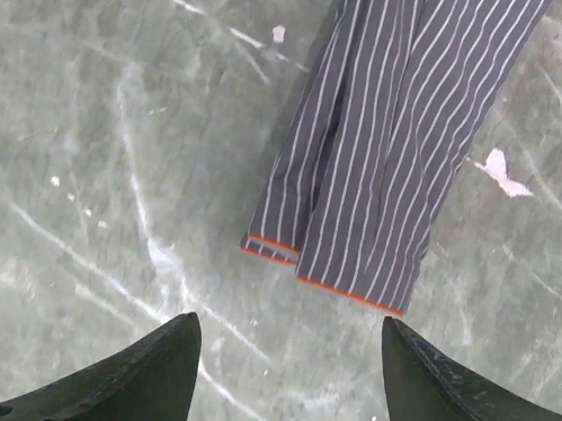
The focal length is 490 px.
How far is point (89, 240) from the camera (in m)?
0.24
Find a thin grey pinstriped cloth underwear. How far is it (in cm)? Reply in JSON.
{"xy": [418, 53], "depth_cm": 23.5}
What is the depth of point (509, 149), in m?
0.25
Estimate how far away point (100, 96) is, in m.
0.23
